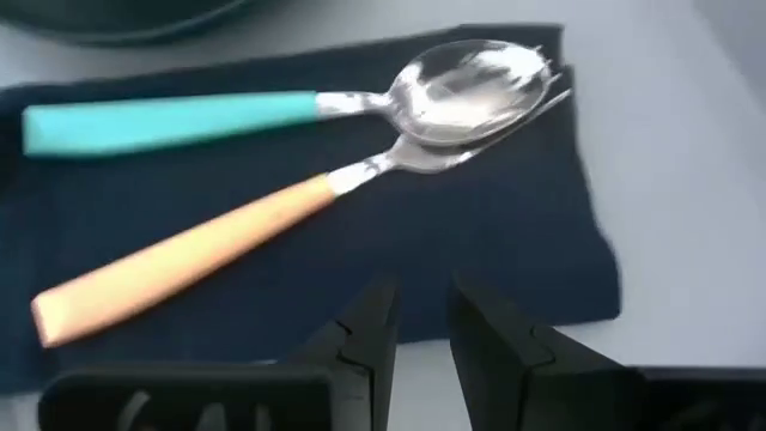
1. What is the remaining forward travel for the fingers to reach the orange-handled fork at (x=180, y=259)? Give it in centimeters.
2.5
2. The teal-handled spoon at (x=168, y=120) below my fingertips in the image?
no
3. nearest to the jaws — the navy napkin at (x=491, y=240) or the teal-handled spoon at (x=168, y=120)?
navy napkin
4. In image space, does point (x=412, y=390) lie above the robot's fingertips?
no
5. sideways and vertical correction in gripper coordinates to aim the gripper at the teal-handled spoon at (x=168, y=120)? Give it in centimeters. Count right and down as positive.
-9.4, -3.9
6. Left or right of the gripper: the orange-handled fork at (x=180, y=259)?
left
